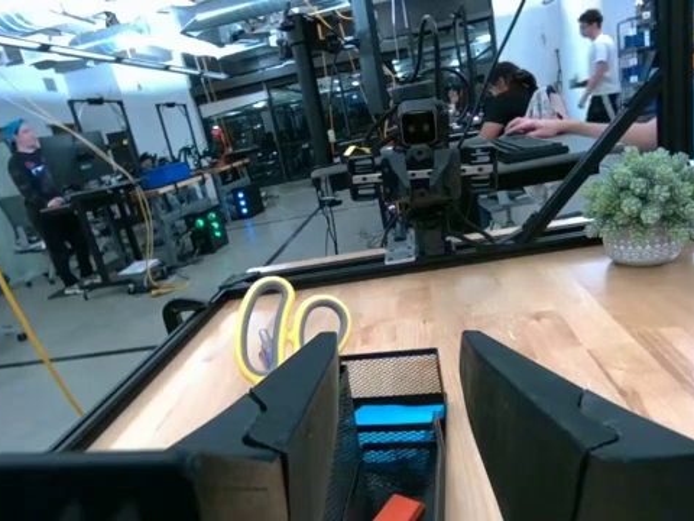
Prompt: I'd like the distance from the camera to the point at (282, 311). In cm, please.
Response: 31.1

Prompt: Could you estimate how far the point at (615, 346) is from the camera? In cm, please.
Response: 44.0

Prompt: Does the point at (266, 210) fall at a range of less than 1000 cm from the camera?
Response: Yes.

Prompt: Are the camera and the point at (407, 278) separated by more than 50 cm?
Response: Yes.

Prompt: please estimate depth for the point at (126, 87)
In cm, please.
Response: 530.7

